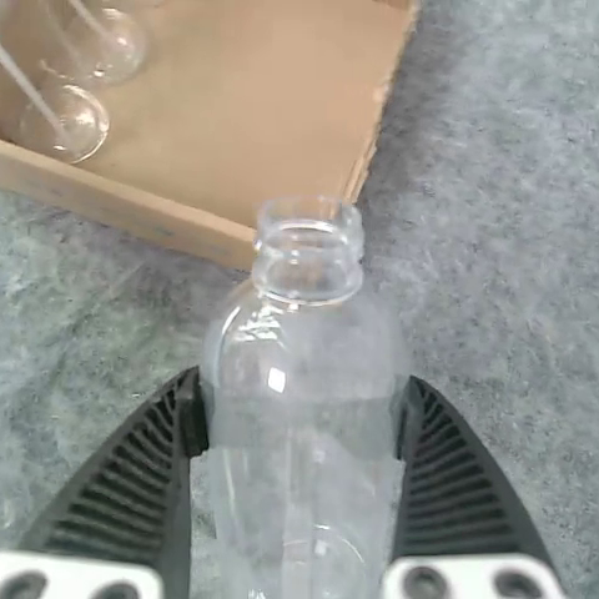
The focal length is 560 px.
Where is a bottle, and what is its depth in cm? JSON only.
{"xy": [317, 489], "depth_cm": 13.5}
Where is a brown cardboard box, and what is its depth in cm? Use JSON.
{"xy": [256, 99], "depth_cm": 28.6}
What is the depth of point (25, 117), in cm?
26.1
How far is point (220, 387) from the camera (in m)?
0.129
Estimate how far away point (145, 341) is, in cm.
24.9
